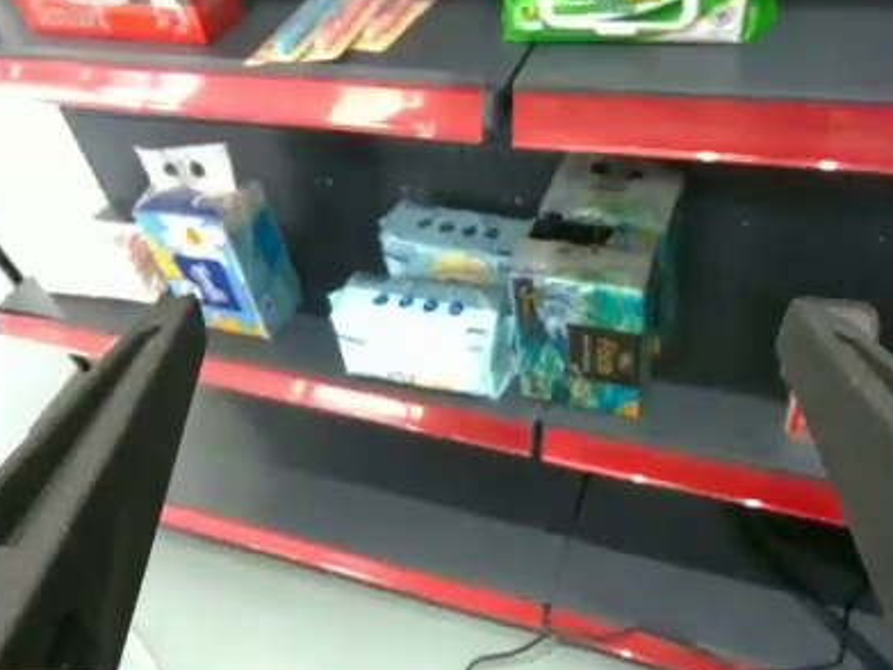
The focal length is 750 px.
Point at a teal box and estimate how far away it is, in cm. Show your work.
Location: (217, 231)
Endpoints: (192, 193), (264, 335)
Apparent size = √((264 − 192)² + (335 − 193)²) = 159 px
True size ≈ 21.6 cm
Distance from the camera = focal length × true size / apparent size = 750 × 21.6 / 159 = 101.9 cm
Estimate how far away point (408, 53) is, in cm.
61.3
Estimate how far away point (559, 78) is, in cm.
54.0
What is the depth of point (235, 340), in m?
1.081
